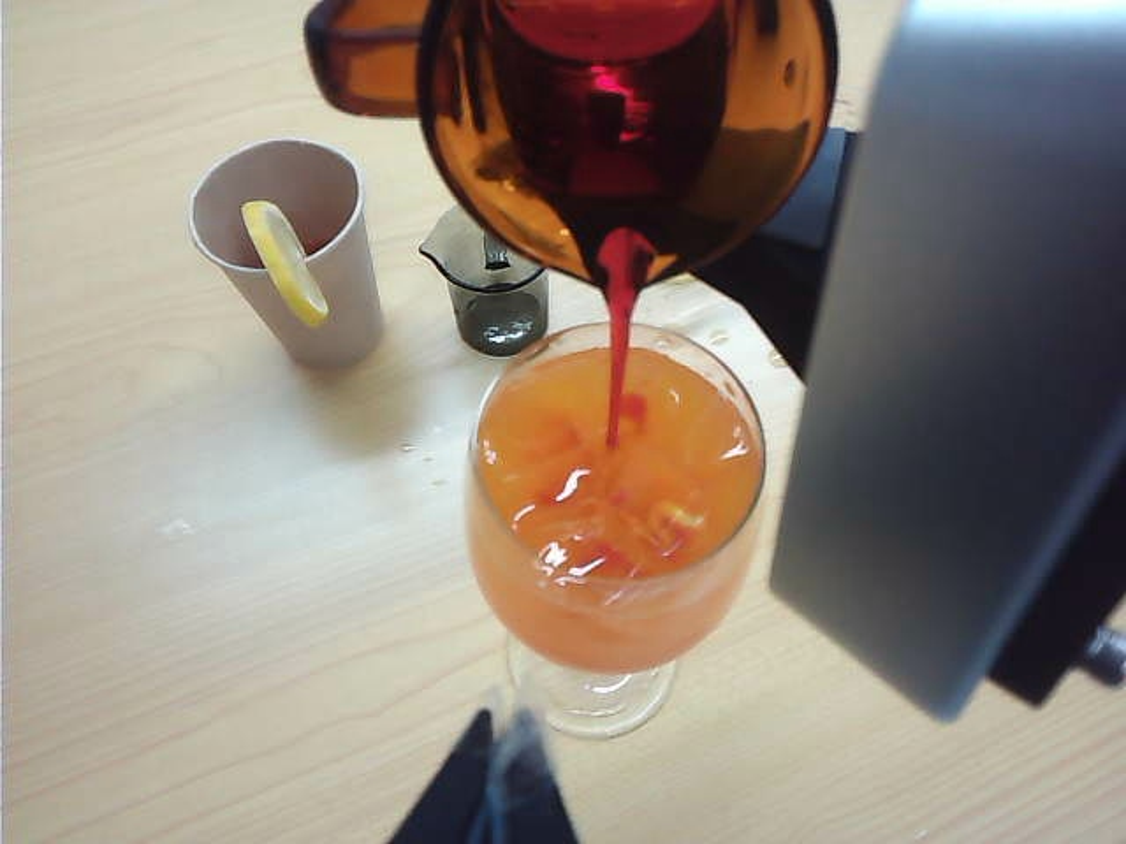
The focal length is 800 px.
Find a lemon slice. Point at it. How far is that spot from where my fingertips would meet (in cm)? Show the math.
Where the fingertips would meet: at (499, 744), depth ≈ 9.5 cm
Lemon slice: at (284, 261), depth ≈ 30.2 cm
Forward = object depth - fingertip depth = 30.2 - 9.5 = 20.7 cm
Right of the fingertips ≈ -10.1 cm
Down from the fingertips ≈ -9.9 cm
Straight-line distance = √(forward² + right² + down²) = √(20.7² + (-10.1)² + (-9.9)²) = 25.1 cm
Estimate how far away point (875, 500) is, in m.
0.061
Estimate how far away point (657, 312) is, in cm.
43.3
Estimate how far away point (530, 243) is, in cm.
12.9
